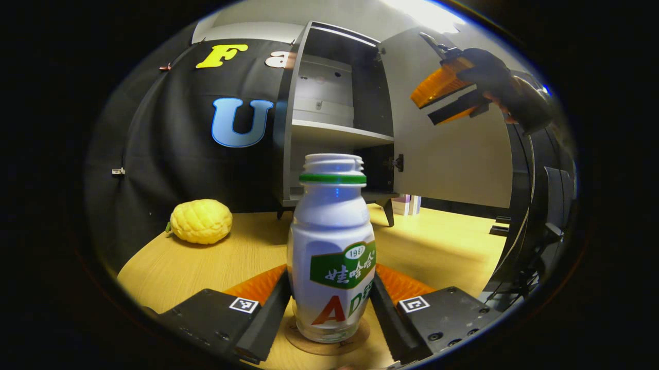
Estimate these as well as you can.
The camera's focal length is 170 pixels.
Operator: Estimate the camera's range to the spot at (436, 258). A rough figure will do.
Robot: 29 cm.
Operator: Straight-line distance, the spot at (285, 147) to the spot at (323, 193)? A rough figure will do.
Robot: 29 cm.
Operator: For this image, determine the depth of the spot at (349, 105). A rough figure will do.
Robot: 72 cm.
